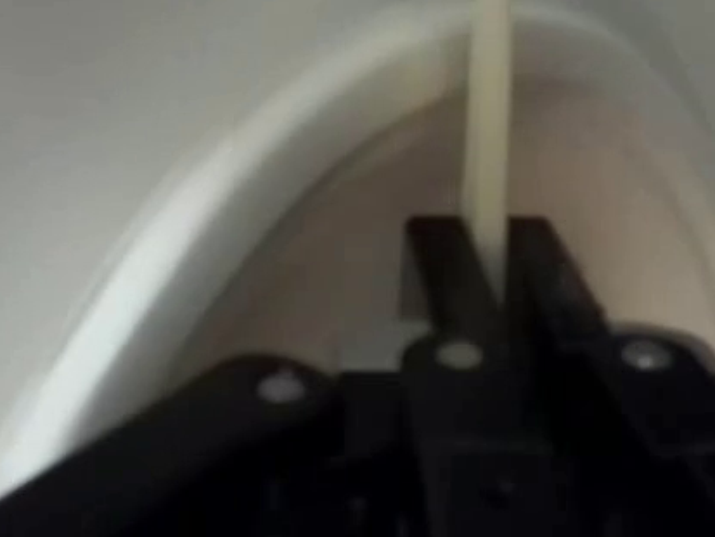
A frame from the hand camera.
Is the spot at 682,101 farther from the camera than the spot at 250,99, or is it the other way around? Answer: The spot at 682,101
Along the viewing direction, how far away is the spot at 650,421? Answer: 0.119 m
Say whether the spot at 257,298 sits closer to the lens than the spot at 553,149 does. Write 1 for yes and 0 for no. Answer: 1
